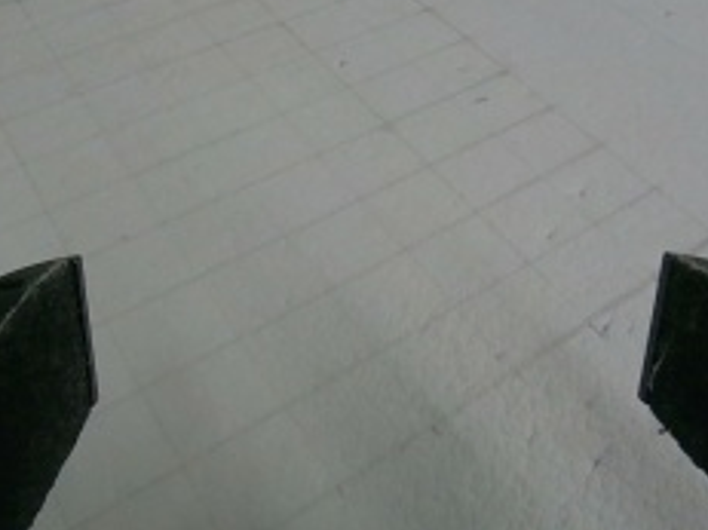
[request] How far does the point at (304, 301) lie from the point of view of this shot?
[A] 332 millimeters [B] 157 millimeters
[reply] [B]
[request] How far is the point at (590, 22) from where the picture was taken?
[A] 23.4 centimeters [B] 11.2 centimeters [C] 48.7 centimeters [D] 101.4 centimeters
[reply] [A]
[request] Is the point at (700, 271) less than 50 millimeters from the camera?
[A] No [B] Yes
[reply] [A]
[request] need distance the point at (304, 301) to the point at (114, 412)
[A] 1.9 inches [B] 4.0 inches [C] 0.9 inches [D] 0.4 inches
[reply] [A]
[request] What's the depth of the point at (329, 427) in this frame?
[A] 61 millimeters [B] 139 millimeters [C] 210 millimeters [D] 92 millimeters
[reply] [B]
